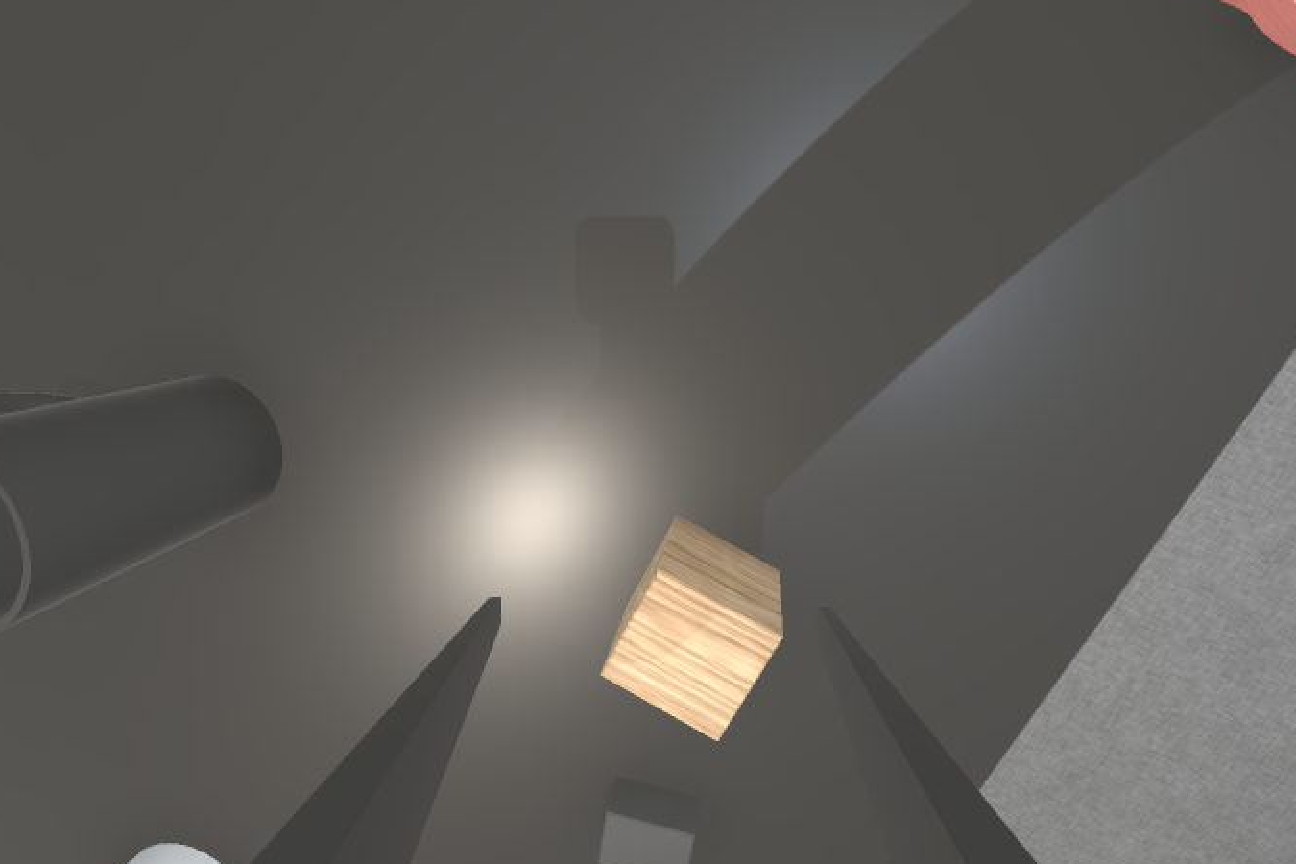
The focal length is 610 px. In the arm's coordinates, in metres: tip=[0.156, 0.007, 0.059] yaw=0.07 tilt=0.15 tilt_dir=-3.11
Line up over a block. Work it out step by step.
Block: at (697, 628)
Going straight down, the gripper lands at: (702, 461)
Gap right in the image ≈ 0.005 m
Gap up in the image ≈ -0.049 m
Image right, in the arm's axes = (cos(yaw), sin(yaw)) = (cos(0.07), sin(0.07)) = (0.998, 0.070)
Image up, in the arm's axes = (-sin(yaw), cos(yaw)) = (-0.070, 0.998)
Move = gap right × image right + gap up × image up = 0.005 × (0.998, 0.070) + (-0.049) × (-0.070, 0.998) = (0.008, -0.049) m
Target = tip + move = (0.156, 0.007) + (0.008, -0.049) = (0.164, -0.042) m
Length of the move = √(0.008² + (-0.049)²) = 0.050 m
Already lined up (within 0.02 m)? 0.050 ≥ 0.02, so no
